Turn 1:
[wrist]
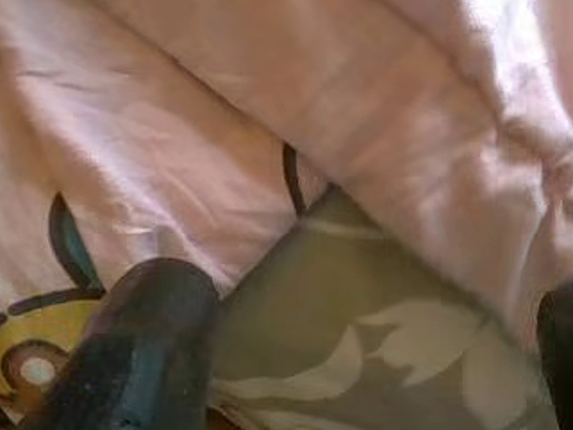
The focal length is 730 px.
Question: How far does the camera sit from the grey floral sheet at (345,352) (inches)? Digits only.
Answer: 11.3

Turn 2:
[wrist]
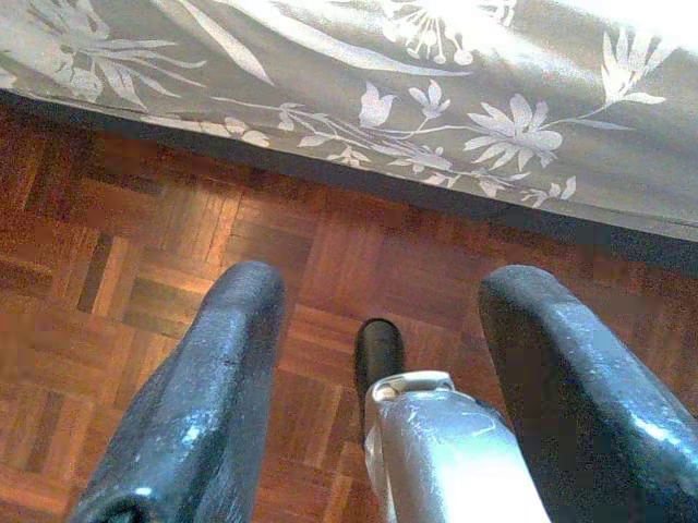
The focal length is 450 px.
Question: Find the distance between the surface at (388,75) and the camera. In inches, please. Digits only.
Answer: 12.5

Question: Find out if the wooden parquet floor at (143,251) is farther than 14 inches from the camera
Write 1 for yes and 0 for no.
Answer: 1

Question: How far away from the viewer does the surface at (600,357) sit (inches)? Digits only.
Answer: 2.6

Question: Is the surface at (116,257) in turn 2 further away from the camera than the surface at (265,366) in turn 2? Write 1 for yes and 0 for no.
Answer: 1

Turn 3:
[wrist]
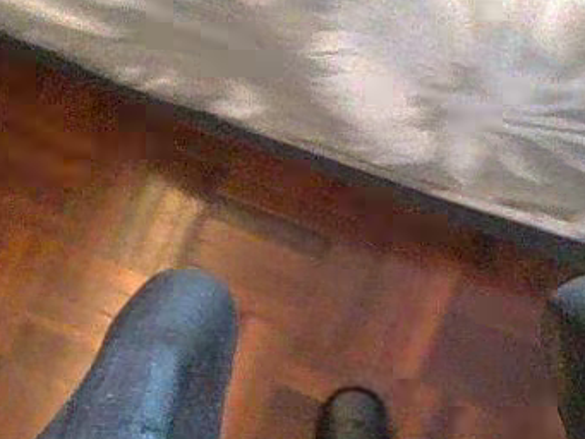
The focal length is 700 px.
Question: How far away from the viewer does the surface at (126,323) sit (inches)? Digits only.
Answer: 3.2

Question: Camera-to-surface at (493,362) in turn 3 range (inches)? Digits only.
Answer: 25.8

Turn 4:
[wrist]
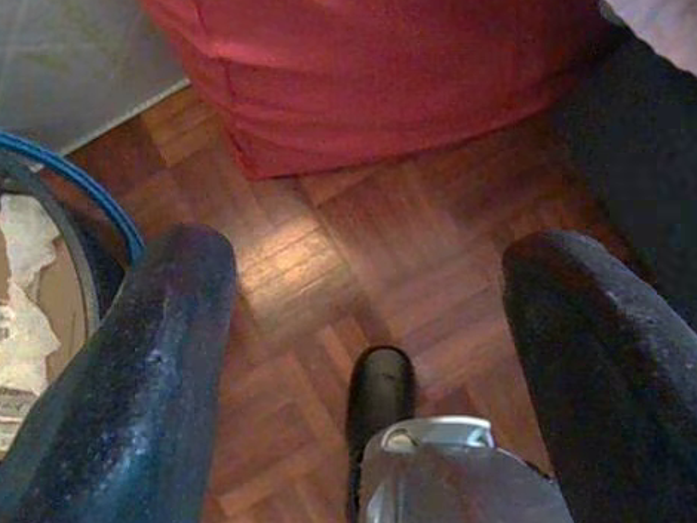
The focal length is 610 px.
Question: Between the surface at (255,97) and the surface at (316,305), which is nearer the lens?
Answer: surface at (255,97)

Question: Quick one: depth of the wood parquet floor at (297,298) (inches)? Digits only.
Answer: 26.1

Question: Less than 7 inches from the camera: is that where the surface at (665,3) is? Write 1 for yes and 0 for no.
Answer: 0

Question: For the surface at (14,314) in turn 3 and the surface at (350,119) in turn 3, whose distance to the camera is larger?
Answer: surface at (14,314) in turn 3

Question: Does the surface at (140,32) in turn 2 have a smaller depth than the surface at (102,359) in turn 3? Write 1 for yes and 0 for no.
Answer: 0

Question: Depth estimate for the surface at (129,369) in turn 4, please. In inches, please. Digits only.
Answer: 2.5

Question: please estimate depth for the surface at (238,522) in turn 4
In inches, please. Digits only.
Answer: 25.4

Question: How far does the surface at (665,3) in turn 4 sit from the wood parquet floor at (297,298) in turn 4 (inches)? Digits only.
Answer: 17.7

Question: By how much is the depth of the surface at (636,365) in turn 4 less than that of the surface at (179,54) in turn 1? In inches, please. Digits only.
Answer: 6.5

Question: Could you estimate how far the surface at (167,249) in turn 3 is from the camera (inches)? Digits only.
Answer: 27.6

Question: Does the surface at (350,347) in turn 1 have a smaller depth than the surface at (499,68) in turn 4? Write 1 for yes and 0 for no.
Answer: 1

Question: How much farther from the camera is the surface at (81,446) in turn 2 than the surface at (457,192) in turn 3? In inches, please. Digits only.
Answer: 8.5

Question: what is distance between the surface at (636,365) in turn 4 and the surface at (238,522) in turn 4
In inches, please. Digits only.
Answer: 25.7

